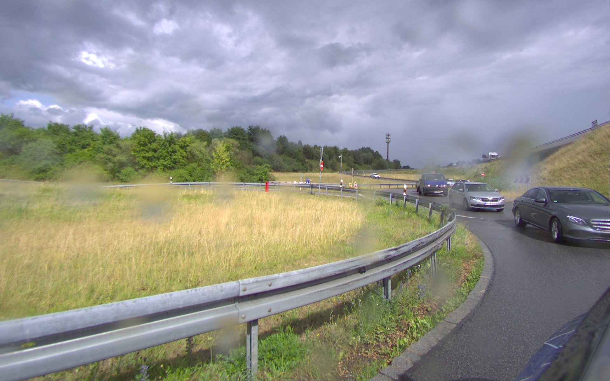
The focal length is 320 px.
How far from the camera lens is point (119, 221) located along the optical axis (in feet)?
49.6

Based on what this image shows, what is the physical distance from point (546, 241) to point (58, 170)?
191 feet

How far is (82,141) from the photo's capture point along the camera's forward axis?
173ft

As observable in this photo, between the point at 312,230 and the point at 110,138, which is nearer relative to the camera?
the point at 312,230

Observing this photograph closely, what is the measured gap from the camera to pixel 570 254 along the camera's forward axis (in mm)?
6928

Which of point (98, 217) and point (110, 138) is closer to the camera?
point (98, 217)

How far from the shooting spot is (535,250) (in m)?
7.36

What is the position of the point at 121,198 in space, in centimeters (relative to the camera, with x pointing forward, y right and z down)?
(2557, -1454, 89)

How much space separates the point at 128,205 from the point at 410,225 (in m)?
18.9

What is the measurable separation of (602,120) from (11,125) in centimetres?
8162

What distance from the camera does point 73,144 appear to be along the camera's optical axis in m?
52.7

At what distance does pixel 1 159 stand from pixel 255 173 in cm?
3666

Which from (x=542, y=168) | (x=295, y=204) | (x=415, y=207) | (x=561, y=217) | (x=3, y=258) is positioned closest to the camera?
(x=3, y=258)

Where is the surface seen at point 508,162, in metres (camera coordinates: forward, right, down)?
(68.37, 44.91, -5.10)

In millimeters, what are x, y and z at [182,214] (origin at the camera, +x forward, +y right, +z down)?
(17693, -6647, 1467)

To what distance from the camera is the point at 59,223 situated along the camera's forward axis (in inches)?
569

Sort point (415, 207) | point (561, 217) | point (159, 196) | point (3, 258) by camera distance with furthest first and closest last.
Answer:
point (159, 196), point (415, 207), point (561, 217), point (3, 258)

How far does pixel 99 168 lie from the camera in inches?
1871

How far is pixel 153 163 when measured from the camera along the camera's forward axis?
162ft

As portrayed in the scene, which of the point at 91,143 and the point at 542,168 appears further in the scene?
the point at 91,143

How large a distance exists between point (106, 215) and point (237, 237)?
1219cm

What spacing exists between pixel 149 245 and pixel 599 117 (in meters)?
41.2

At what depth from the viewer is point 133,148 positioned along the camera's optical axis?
4890cm
